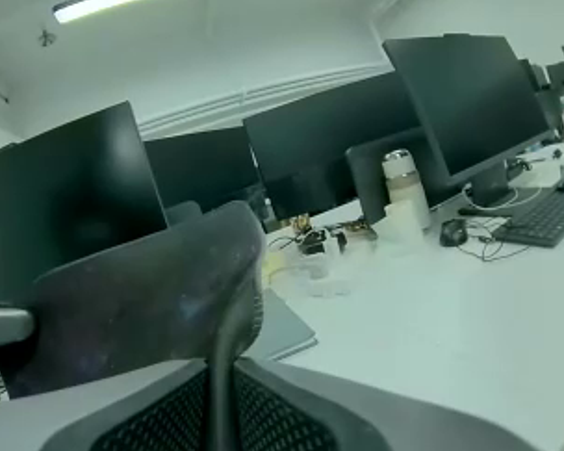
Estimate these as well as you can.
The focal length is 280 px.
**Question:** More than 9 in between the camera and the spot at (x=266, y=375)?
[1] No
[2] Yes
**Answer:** [1] No

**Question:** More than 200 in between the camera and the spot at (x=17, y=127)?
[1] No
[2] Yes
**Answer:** [1] No

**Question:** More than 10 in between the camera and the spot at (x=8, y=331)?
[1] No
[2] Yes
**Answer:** [1] No

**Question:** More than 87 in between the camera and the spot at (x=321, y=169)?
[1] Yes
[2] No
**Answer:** [2] No

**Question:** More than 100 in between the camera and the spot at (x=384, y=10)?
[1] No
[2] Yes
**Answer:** [2] Yes

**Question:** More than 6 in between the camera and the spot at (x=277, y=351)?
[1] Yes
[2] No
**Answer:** [1] Yes

